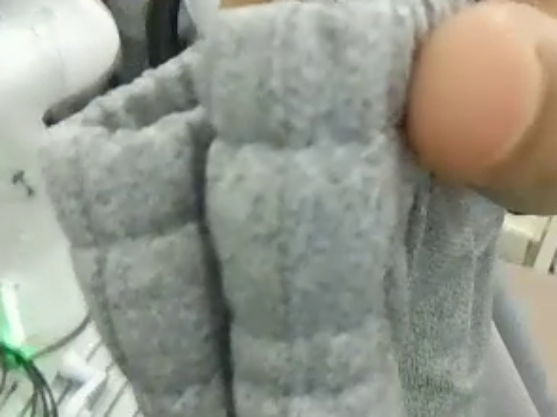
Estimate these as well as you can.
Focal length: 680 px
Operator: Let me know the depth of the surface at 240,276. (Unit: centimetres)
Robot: The depth is 7cm.
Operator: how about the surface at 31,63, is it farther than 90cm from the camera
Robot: no
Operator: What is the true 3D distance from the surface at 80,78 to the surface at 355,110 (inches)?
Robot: It's about 26in.
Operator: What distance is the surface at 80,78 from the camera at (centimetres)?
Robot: The camera is 68cm from the surface at 80,78.
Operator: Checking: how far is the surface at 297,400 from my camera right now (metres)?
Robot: Somewhere near 0.07m.
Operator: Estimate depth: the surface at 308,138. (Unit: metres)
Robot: Somewhere near 0.06m.
